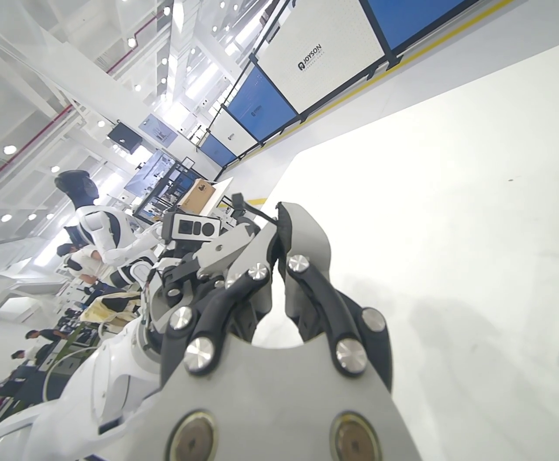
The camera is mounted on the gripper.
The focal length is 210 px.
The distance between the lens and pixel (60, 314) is 11 ft.
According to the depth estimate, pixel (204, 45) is 14 ft from the camera.
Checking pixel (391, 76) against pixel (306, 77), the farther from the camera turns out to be pixel (306, 77).
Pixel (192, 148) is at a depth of 15 ft.
